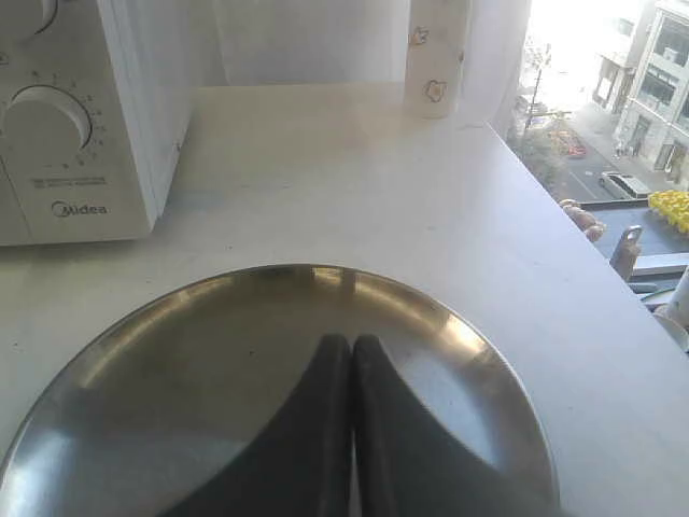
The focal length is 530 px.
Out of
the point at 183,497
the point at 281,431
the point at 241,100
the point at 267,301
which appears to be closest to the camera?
the point at 281,431

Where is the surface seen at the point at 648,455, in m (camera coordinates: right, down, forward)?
(0.160, 0.115, 0.281)

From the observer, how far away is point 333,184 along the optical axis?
51.7 centimetres

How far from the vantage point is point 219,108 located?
2.202 ft

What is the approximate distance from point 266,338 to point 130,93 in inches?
7.57

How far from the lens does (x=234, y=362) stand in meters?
0.323

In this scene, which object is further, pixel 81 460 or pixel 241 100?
pixel 241 100

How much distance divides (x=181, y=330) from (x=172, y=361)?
0.071 ft

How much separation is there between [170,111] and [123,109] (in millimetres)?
156

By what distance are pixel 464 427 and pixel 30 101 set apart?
0.316 metres

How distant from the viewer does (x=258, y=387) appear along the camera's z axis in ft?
1.015

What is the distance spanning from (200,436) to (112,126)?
0.204 metres

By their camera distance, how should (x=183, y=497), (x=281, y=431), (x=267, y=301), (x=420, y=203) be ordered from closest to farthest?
(x=281, y=431)
(x=183, y=497)
(x=267, y=301)
(x=420, y=203)

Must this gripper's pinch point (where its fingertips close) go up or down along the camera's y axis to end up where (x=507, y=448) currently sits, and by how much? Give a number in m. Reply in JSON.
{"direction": "down", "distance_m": 0.077}

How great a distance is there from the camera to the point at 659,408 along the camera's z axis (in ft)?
1.000

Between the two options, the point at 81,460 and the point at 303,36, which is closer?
the point at 81,460

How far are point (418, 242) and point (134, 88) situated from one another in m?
0.243

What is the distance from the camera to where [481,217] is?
1.542ft

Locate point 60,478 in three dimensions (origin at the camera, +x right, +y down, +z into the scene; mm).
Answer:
(-139, 120, 264)

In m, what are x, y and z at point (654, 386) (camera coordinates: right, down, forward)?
(0.185, 0.089, 0.319)

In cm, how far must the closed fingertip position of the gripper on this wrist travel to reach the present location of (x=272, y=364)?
21.1

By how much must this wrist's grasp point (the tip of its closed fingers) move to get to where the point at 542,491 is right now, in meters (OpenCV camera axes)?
(0.093, 0.087, 0.130)

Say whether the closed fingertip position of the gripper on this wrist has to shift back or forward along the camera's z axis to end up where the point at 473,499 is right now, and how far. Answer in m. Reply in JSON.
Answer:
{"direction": "back", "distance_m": 0.057}

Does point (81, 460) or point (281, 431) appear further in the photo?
point (81, 460)

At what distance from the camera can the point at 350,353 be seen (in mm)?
106

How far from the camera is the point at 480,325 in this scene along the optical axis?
35.9cm

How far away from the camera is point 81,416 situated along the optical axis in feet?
0.953
